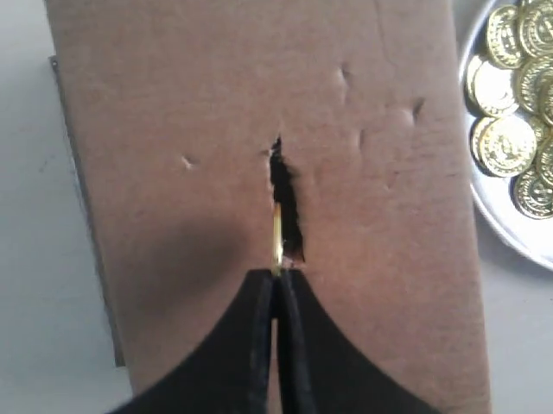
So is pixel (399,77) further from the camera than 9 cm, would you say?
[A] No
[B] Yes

[B]

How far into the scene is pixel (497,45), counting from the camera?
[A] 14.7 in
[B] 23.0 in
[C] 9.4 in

[C]

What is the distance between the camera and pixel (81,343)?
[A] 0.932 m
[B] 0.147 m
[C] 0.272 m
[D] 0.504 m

[C]

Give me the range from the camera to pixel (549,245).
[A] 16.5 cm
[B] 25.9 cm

[B]

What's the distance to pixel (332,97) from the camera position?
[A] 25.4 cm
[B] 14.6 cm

[B]

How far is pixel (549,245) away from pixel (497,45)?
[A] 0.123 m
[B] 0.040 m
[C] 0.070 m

[A]

